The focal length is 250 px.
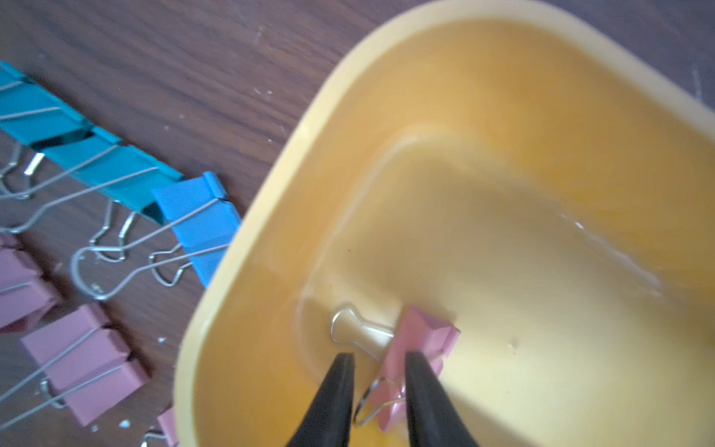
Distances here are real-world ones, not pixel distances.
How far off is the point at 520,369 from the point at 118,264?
0.228 metres

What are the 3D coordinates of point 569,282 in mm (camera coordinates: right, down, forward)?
(108, 29, 134)

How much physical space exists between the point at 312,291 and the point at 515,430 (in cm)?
13.0

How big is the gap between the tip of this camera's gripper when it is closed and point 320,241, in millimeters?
61

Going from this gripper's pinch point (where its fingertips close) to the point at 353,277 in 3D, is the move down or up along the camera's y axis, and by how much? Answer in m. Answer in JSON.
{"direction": "up", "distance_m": 0.025}

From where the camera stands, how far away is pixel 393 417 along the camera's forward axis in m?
0.123

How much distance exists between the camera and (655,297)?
133mm

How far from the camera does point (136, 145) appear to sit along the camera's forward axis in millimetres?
137

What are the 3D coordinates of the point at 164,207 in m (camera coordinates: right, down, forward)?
(-0.098, -0.008, 0.120)

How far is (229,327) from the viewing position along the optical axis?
0.083m

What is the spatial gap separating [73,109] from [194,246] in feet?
0.342

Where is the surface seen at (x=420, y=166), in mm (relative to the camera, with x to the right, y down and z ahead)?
(28, -29, 133)

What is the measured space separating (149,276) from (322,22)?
0.528ft

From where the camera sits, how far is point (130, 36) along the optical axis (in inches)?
5.32

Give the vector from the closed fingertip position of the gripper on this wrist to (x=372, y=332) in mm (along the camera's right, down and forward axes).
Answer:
(2, 3, 39)

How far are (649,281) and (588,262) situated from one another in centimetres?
3.4

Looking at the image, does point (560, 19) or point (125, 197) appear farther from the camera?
point (125, 197)

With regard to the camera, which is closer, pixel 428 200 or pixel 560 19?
pixel 560 19

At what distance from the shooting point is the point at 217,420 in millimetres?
80

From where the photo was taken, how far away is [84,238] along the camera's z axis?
0.140 m

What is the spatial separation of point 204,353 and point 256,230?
3.9cm

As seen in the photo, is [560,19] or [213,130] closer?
[560,19]

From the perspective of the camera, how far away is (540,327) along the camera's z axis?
135 mm

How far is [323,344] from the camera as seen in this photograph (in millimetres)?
134

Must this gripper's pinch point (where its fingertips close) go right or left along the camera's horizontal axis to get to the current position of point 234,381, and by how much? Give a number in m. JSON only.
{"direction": "left", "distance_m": 0.048}
